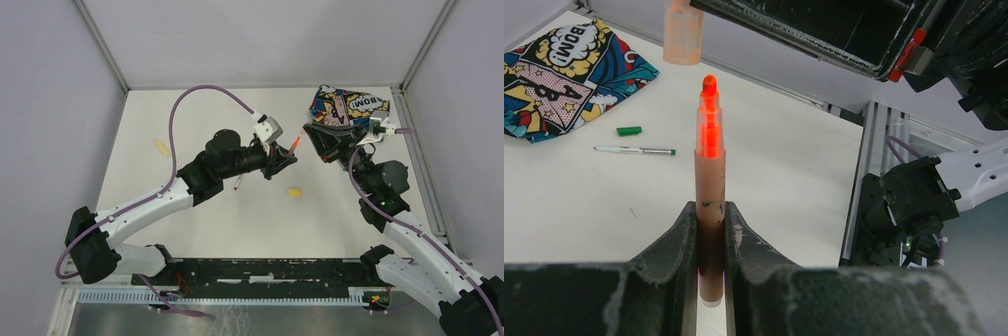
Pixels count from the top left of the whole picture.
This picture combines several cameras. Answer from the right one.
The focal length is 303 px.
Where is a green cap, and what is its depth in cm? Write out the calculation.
Location: (629, 130)
Opposite edges: (617, 132), (642, 130)
Apparent size = sqrt((642 - 617)^2 + (132 - 130)^2) = 25 px
Actual size: about 4.2 cm
Depth = focal length * actual size / apparent size = 303 * 4.2 / 25 = 50.9 cm
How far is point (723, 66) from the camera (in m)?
0.687
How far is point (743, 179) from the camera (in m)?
0.502
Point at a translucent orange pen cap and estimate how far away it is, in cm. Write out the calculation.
Location: (683, 31)
Opposite edges: (664, 32), (702, 33)
Apparent size = sqrt((702 - 664)^2 + (33 - 32)^2) = 38 px
Actual size: about 1.2 cm
Depth = focal length * actual size / apparent size = 303 * 1.2 / 38 = 9.6 cm
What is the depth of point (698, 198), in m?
0.110
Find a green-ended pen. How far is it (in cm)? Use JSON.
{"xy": [635, 150], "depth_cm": 49.5}
